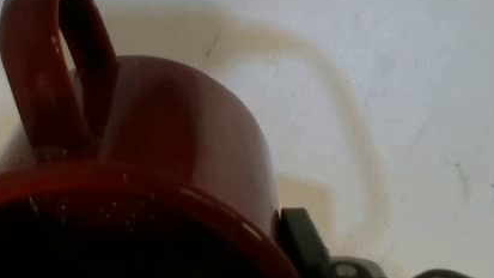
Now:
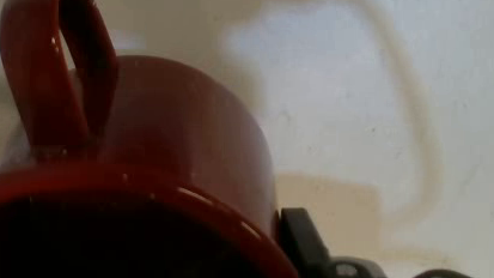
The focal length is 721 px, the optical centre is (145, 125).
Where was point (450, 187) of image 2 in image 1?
[408, 135]
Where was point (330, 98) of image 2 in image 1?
[312, 52]
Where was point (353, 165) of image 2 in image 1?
[327, 111]
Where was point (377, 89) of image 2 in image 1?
[351, 47]
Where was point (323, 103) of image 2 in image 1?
[306, 56]
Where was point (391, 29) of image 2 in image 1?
out of view
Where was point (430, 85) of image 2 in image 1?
[395, 47]
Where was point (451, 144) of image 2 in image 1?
[410, 98]
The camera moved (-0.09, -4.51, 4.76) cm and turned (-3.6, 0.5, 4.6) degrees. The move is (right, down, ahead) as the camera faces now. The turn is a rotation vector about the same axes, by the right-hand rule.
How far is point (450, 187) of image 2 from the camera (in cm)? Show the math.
Match in image 1: (408, 135)
Lens distortion: small
Without the rotation = (408, 135) rotated by (3.6, -0.5, -4.6) degrees = (400, 69)
Parallax in y = 69 - 187 = -118 px
Pixels from centre = 69 - 125 = -56 px
Depth = (focal length * move down - pixels from centre * move ahead) / parallax = (721 * (-4.51) - (-56) * 4.76) / (-118) = (-3251.71 - (-266.56)) / (-118) = -2985.15 / (-118) = 25.3 cm
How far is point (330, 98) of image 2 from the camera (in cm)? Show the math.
Match in image 1: (312, 52)
Lens distortion: small
Without the rotation = (312, 52) rotated by (3.6, -0.5, -4.6) degrees = (299, -7)
Parallax in y = -7 - 98 = -105 px
Pixels from centre = -7 - 125 = -132 px
Depth = (focal length * move down - pixels from centre * move ahead) / parallax = (721 * (-4.51) - (-132) * 4.76) / (-105) = (-3251.71 - (-628.32)) / (-105) = -2623.39 / (-105) = 25.0 cm
